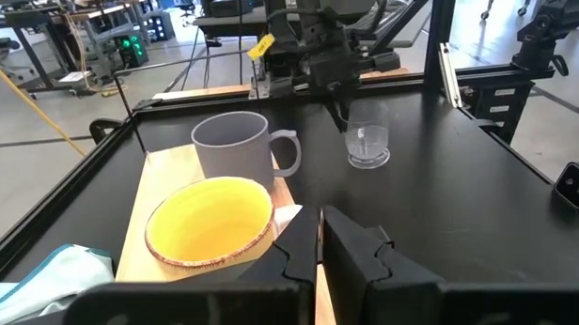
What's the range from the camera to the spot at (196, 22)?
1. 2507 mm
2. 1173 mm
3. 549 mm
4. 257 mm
2.
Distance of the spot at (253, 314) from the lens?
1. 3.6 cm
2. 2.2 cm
1.
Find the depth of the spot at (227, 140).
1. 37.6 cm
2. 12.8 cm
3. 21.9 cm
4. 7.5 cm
1.
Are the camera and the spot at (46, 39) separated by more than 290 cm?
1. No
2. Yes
2.
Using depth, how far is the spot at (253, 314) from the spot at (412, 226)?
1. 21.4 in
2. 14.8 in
2.
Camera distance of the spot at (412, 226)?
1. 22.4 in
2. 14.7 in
2.
